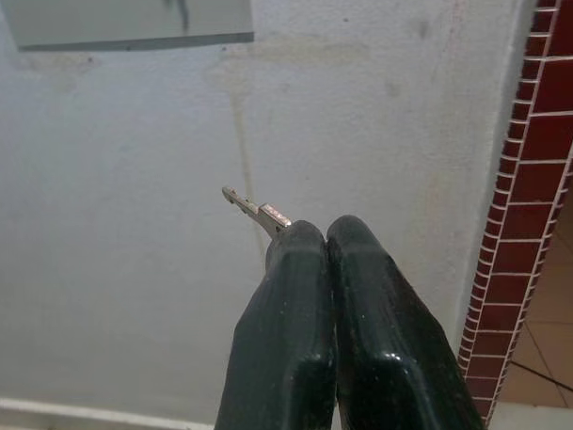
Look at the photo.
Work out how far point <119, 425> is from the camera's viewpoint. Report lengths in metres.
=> It's about 0.837 m away.
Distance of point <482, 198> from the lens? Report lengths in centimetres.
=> Somewhere near 45.0 cm.
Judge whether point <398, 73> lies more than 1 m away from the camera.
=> no
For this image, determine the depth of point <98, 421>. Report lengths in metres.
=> The depth is 0.843 m.
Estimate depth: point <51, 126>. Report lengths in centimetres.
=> Around 50.5 cm.
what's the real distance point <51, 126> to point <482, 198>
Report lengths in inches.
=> About 21.7 in apart.
